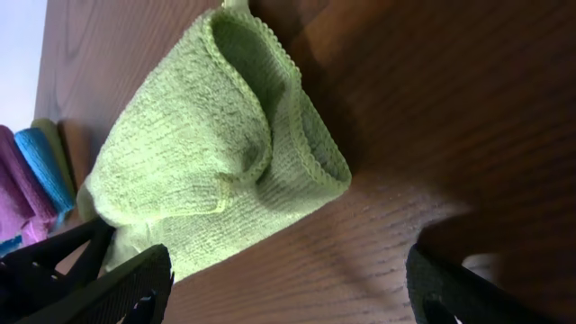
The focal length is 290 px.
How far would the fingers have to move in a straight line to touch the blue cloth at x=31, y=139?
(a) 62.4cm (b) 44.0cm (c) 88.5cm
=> b
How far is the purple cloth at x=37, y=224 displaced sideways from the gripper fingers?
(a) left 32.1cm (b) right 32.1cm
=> a
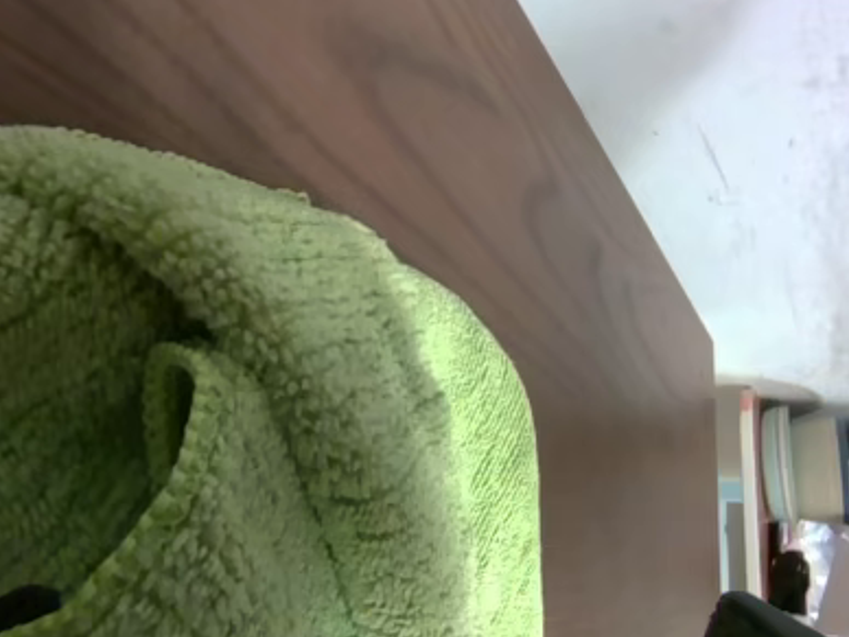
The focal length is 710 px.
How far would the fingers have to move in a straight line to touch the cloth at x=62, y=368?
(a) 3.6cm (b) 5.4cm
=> b
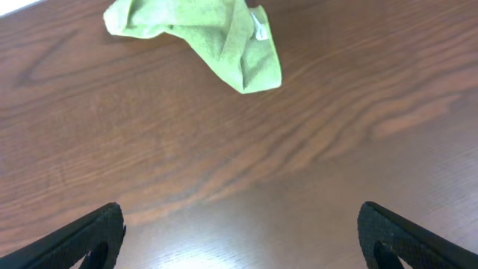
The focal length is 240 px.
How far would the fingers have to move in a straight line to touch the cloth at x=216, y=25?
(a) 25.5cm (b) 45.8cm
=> a
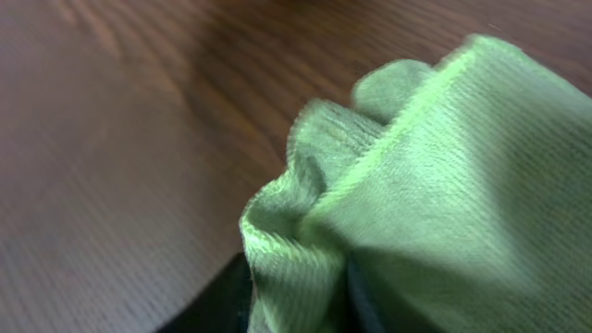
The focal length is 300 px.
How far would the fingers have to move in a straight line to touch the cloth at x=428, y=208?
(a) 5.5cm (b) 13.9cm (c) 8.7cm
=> a
